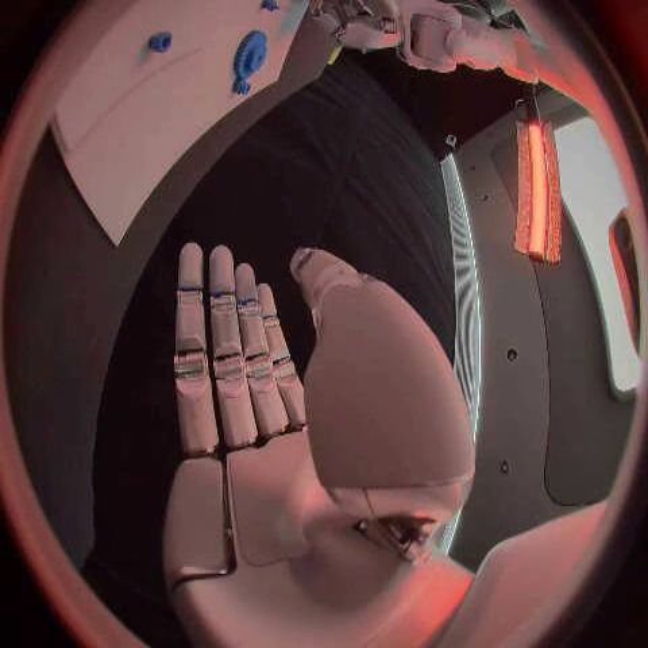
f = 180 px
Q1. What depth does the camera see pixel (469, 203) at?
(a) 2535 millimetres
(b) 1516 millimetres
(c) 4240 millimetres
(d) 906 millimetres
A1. b

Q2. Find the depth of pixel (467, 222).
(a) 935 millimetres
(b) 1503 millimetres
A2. b

